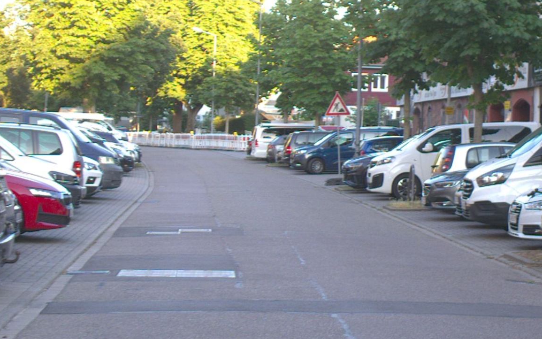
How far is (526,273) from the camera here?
2019cm

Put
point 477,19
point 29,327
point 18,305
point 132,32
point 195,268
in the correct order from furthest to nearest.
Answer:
point 132,32
point 477,19
point 195,268
point 18,305
point 29,327

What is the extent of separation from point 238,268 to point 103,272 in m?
1.64

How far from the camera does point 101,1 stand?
68296mm

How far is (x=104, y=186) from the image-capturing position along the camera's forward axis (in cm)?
3415

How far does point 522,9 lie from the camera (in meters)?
36.0

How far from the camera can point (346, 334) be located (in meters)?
12.7

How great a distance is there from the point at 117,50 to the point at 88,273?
158 feet

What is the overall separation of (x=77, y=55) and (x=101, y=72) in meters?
1.92

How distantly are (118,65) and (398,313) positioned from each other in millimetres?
52482

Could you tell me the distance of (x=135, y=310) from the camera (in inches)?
564

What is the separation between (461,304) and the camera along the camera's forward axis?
607 inches

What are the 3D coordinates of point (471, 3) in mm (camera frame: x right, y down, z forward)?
(4199, -3433, 33551)

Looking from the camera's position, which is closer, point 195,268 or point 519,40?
point 195,268

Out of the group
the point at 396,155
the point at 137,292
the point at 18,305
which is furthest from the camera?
the point at 396,155

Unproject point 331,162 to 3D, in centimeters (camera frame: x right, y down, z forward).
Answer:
(237, -29, 6292)

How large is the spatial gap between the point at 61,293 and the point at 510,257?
8407 mm

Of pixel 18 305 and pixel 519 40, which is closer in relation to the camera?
pixel 18 305

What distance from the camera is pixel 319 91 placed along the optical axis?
7322 cm

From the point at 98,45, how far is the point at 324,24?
476 inches

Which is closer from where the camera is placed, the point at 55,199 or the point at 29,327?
the point at 29,327

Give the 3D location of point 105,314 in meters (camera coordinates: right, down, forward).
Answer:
(-1.44, 1.25, 14.00)

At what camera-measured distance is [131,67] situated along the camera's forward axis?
220 ft
